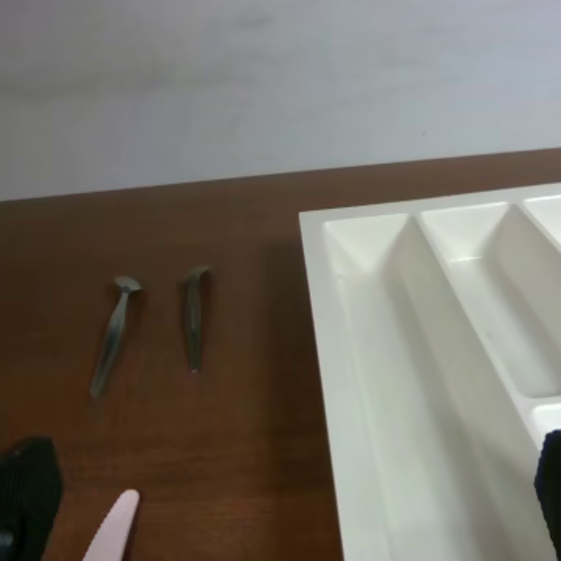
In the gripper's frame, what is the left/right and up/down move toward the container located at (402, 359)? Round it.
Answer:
The gripper should go 7 centimeters to the right and 13 centimeters down.
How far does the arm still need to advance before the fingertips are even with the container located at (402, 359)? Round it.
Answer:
Approximately 22 centimeters.
